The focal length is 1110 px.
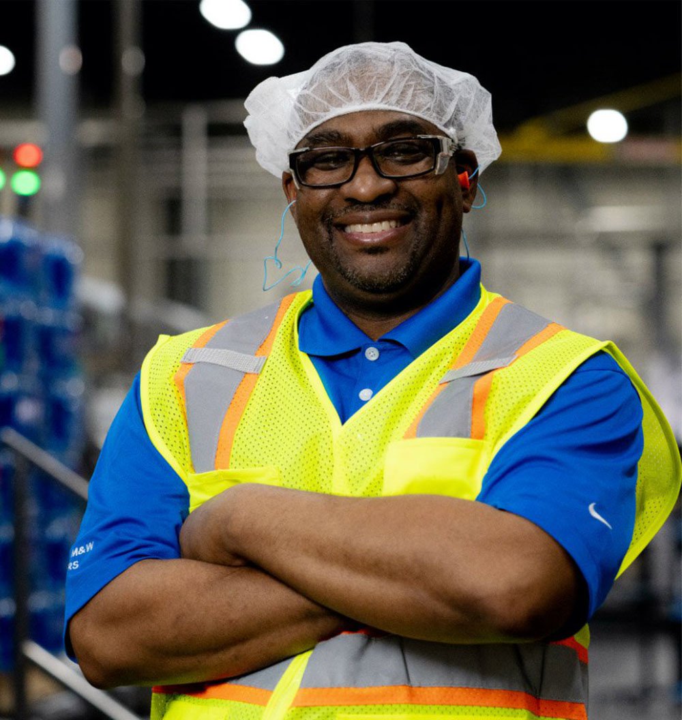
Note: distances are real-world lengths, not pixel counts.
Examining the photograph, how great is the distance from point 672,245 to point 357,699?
914 cm

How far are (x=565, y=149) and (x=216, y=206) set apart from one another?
13.2 ft

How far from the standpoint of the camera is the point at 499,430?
4.96ft

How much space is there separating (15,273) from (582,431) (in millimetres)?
4584

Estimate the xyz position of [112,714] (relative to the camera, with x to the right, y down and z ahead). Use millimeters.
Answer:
(-801, 1245, 3912)

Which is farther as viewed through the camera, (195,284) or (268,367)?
(195,284)

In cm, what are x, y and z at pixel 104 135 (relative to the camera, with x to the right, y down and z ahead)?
(-264, -251, 1242)

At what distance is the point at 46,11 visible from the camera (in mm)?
6480

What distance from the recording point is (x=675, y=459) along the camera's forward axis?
1.67 m

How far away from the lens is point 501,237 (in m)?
11.2

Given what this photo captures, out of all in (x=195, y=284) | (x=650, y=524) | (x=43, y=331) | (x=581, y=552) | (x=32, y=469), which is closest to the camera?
(x=581, y=552)

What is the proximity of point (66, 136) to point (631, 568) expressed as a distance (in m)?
5.47

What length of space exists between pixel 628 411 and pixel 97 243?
41.6ft

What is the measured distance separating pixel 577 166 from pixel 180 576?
1125 centimetres

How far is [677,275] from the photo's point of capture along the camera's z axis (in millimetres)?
11727

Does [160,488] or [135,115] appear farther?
[135,115]

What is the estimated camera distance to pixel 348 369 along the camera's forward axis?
1714 millimetres

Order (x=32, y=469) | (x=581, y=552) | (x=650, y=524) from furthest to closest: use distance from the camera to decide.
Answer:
(x=32, y=469) → (x=650, y=524) → (x=581, y=552)

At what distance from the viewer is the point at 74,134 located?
21.3 ft

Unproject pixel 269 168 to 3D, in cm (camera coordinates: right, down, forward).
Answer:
(-13, -35, 202)

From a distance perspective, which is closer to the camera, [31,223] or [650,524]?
[650,524]

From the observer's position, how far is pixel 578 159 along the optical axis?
1129cm

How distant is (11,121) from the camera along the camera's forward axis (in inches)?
479
